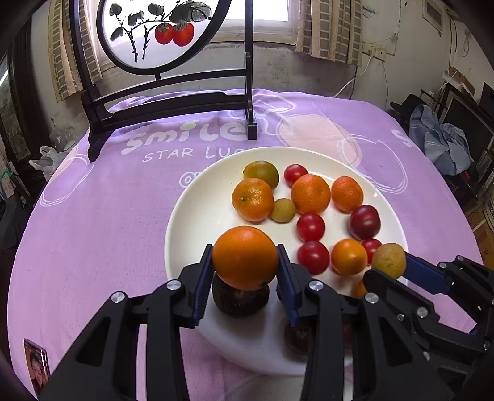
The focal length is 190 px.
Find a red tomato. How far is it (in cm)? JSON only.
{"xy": [294, 171], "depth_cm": 22.1}
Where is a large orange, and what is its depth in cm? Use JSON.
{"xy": [244, 254], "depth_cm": 9.5}
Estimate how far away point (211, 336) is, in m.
0.109
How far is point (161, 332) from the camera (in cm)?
5.0
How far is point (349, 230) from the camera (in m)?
0.196
